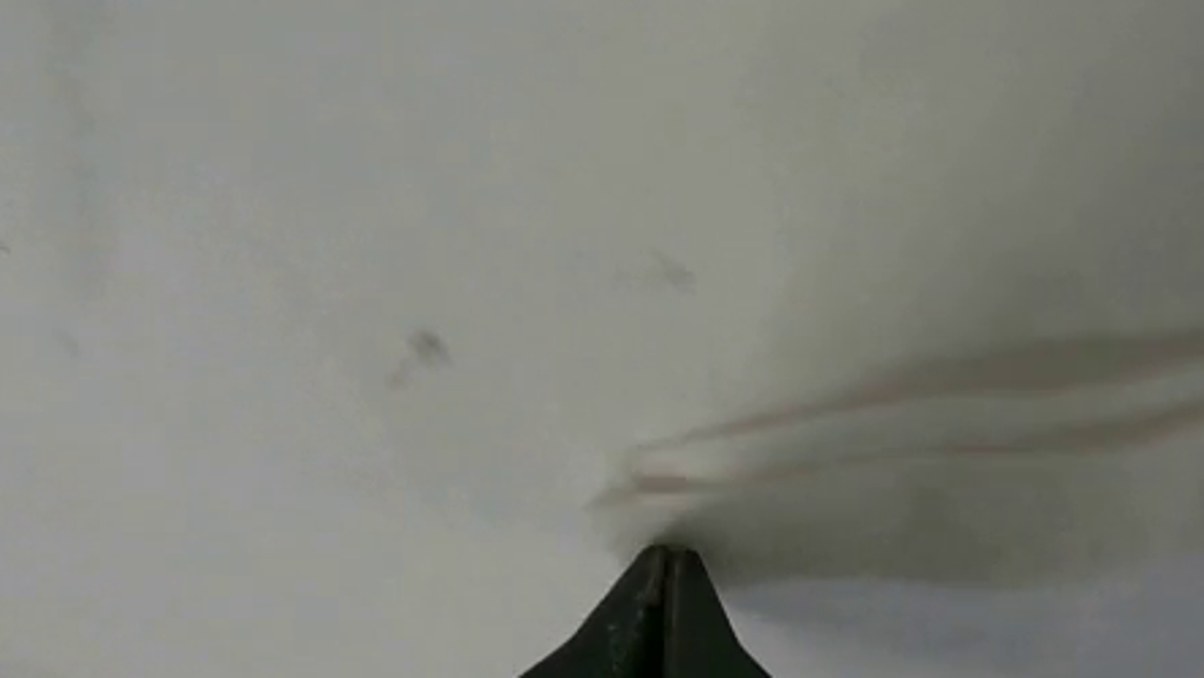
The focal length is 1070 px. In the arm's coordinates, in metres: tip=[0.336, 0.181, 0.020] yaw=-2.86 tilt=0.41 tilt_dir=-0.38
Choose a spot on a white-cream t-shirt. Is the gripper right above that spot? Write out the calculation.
White-cream t-shirt: pixel (364, 202)
Going straight down, the gripper lands at: (678, 555)
Gap right in the picture ≈ -0.040 m
Gap up in the picture ≈ 0.049 m
Picture right, in the arm's axes = (cos(yaw), sin(yaw)) = (cos(-2.86), sin(-2.86)) = (-0.961, -0.278)
Picture up, in the arm's axes = (-sin(yaw), cos(yaw)) = (0.278, -0.961)
Move = gap right · picture right + gap up · picture up = -0.040 · (-0.961, -0.278) + 0.049 · (0.278, -0.961) = (0.052, -0.036) m
Target = tip + move = (0.336, 0.181) + (0.052, -0.036) = (0.388, 0.145) m
Distance to move = √(0.052² + (-0.036)²) = 0.063 m
Lined up (within 0.02 m)? 0.063 ≥ 0.02, so no
